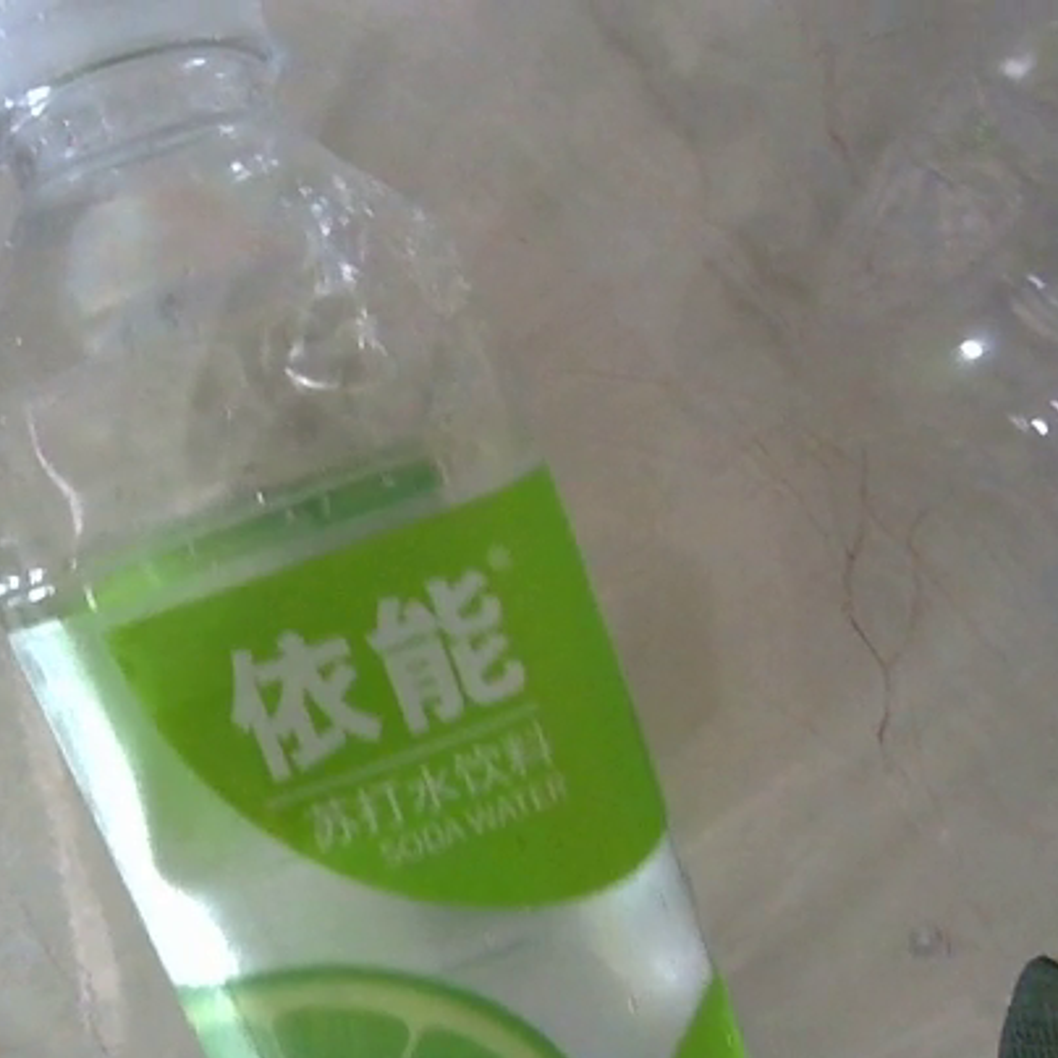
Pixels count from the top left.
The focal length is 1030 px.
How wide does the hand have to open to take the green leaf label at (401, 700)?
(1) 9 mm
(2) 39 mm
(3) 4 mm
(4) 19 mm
2
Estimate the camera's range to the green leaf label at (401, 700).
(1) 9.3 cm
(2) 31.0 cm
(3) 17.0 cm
1
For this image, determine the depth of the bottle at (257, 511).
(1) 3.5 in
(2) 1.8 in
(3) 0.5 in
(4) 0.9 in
1
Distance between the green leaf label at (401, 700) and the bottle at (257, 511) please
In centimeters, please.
2.1 cm
